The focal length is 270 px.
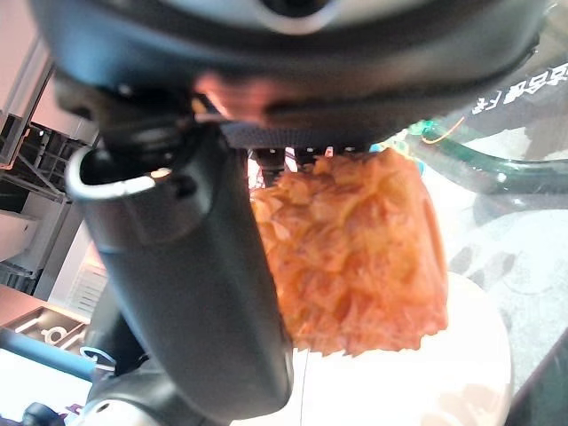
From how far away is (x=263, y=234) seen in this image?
91mm

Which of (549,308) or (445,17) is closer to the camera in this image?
(445,17)

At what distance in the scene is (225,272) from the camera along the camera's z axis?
0.189 feet

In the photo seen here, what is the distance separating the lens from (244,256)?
6.1cm

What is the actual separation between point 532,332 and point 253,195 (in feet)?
0.92

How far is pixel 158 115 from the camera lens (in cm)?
4.7

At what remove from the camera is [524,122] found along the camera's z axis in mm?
310

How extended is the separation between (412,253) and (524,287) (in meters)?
0.25

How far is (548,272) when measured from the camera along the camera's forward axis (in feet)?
0.75

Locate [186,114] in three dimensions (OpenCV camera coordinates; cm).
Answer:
(-1.8, -1.9, 4.9)

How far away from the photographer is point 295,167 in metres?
0.11

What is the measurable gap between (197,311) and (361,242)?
1.96 inches

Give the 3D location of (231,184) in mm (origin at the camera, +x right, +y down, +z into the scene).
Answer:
(-11, -7, 56)

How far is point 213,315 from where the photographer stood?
2.41 inches

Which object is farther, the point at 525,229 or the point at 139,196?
the point at 525,229

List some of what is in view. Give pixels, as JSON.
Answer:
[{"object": "pale plate", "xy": [470, 372]}]

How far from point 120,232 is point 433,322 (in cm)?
9.2

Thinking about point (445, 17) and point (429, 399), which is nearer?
point (445, 17)
